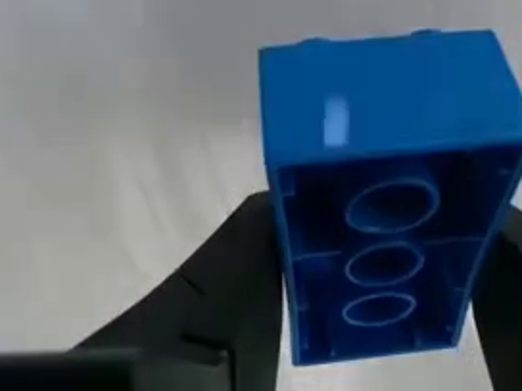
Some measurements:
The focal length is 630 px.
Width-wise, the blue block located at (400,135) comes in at 0.03 m.
